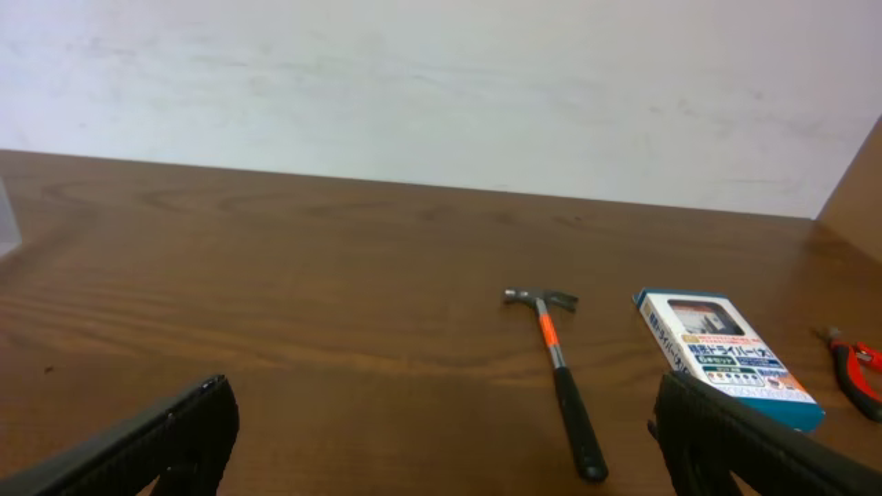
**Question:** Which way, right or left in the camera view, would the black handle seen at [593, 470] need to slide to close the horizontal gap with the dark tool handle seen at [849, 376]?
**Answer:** Right.

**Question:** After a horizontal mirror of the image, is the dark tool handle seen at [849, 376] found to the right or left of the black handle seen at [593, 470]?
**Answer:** Left.

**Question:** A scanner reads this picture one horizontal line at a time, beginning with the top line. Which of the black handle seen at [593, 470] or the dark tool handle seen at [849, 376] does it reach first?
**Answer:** The dark tool handle.

